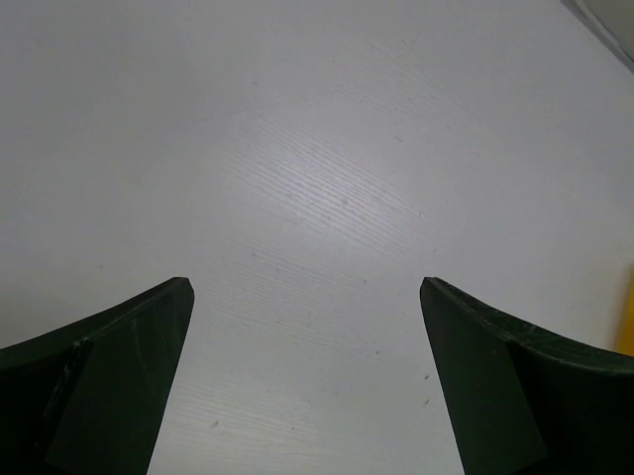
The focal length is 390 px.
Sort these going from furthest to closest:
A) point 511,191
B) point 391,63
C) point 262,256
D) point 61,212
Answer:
point 511,191, point 391,63, point 262,256, point 61,212

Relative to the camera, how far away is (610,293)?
53.8 cm

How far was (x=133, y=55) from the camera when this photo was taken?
0.965 feet

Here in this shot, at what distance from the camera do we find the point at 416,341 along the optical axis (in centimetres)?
40.9

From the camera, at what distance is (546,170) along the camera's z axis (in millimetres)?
477

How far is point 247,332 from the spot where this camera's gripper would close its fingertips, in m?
0.206

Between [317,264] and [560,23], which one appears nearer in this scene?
[317,264]

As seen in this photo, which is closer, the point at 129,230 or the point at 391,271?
the point at 129,230

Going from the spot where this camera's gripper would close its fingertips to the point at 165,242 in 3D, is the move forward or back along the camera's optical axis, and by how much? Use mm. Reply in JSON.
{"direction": "forward", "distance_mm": 159}

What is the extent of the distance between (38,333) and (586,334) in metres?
0.620

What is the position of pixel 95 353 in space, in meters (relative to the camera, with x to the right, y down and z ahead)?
(-0.052, 0.026, 0.090)

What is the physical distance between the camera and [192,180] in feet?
1.031

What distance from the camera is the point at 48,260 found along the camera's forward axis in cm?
27.8

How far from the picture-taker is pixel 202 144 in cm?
31.6

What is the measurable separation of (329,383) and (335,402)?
21 millimetres

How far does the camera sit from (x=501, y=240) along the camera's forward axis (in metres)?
0.451

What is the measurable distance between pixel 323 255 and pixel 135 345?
261 millimetres

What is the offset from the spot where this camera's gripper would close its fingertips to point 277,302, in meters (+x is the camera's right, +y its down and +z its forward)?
(-0.031, 0.037, 0.198)

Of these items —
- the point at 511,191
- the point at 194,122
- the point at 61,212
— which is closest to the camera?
the point at 61,212

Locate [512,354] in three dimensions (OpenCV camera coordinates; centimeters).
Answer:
(3.9, 2.3, 7.8)

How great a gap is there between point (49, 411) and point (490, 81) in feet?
1.598

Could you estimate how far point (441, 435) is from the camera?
42.8cm

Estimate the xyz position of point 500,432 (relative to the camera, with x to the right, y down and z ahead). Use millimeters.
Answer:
(40, 42, 84)

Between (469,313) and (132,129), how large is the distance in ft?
0.943

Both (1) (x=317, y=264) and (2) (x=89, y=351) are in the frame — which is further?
(1) (x=317, y=264)

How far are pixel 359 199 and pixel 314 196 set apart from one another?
47mm

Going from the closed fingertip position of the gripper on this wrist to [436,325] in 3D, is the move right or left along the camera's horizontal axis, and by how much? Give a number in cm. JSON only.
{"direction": "right", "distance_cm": 4.6}
